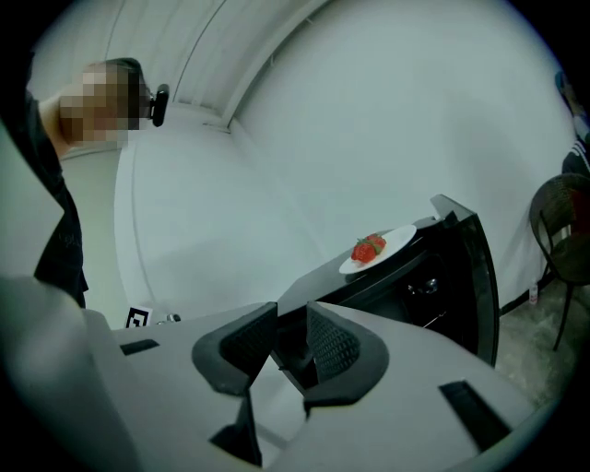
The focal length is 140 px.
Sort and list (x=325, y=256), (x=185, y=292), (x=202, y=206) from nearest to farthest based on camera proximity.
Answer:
1. (x=185, y=292)
2. (x=202, y=206)
3. (x=325, y=256)

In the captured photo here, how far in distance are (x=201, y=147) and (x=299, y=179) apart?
2.928 ft

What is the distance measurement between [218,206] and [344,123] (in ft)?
3.102

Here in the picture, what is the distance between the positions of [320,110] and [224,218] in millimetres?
969

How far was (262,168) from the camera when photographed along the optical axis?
3.742 ft

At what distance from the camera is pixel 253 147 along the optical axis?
1.137 metres

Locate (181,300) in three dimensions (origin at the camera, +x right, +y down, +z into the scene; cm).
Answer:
(-47.8, 26.7, 45.1)

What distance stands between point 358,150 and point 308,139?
369 mm

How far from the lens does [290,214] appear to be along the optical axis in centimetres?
108.6

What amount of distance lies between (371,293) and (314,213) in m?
0.850

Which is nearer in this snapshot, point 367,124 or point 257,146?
point 367,124

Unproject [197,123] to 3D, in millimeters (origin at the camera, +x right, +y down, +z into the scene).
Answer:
(-1028, -1172, 1033)

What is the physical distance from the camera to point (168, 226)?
0.552 metres

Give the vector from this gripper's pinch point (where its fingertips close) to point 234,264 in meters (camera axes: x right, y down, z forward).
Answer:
(-0.318, 0.096, 0.585)

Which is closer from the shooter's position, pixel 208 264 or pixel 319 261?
pixel 208 264

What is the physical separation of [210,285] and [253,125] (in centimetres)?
140.2

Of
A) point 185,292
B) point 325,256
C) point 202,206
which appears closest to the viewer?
point 185,292

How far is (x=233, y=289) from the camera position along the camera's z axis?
2.037 feet

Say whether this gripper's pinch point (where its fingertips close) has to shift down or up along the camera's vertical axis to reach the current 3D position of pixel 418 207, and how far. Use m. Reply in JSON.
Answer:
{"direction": "up", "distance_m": 0.205}

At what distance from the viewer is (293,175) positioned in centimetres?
102.0

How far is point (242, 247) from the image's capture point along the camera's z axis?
774 millimetres

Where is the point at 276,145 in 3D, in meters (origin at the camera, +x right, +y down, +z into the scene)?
(-0.167, -0.758, 1.034)

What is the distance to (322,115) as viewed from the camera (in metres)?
0.760

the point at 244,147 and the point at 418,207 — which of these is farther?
the point at 244,147

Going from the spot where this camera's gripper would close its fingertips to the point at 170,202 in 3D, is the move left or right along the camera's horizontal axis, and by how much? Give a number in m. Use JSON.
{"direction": "left", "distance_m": 0.694}

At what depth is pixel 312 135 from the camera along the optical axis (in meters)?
0.843

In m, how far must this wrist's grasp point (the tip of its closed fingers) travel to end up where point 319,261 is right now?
0.969
